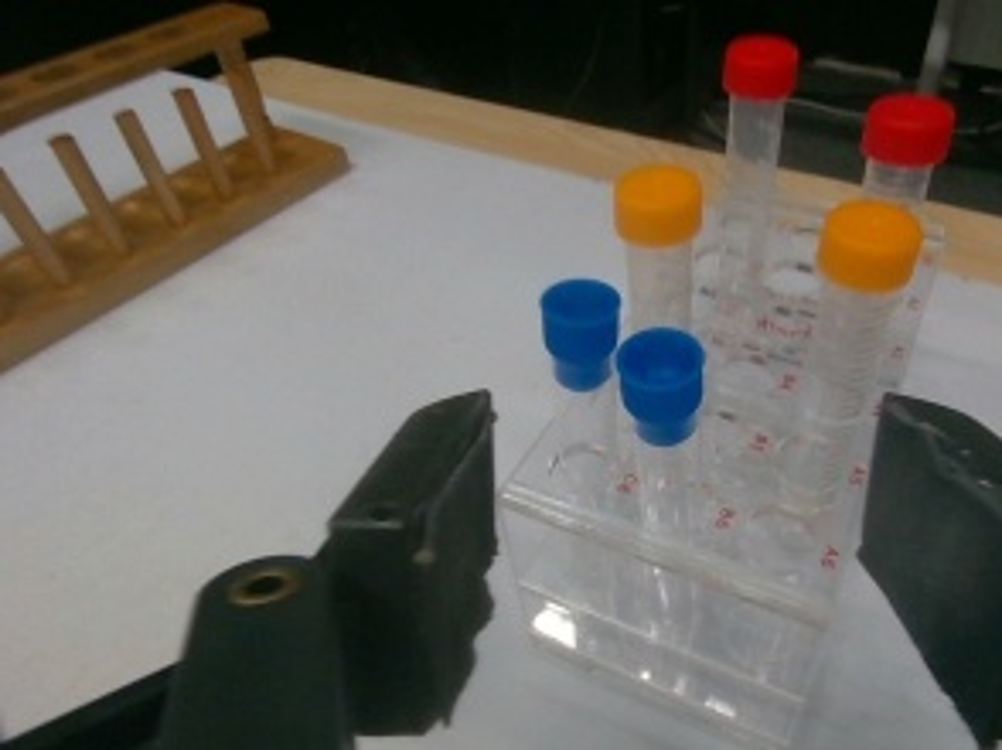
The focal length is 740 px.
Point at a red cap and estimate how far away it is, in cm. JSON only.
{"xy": [761, 56], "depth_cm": 21.3}
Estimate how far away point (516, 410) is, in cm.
29.4
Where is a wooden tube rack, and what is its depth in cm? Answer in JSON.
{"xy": [11, 301], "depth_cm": 33.4}
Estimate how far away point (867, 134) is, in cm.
18.7
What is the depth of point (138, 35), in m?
0.368
